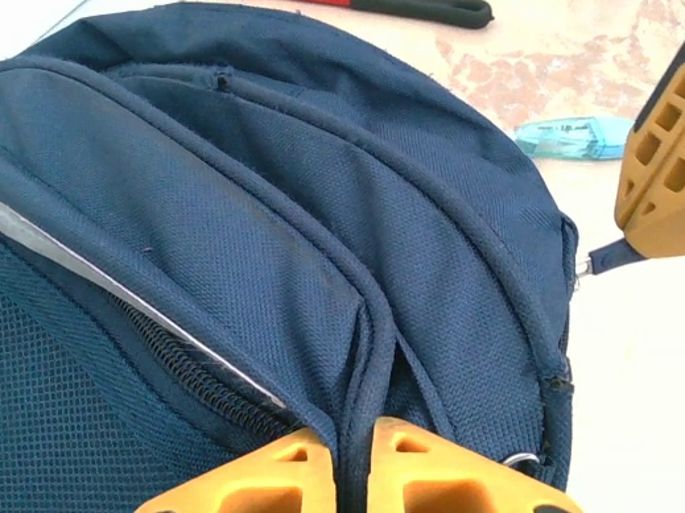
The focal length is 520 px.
Question: How much distance separates the camera from the student bag at (259, 238)?
A) 106 millimetres
B) 229 millimetres
C) 49 millimetres
D) 23 millimetres
Answer: A)

Question: Please estimate how far the student bag at (259, 238) lies from the point at (316, 305).
Answer: 19 millimetres

Question: For the log: distance between the point at (201, 183) and the point at (512, 323)?
A) 72 millimetres
B) 138 millimetres
Answer: A)

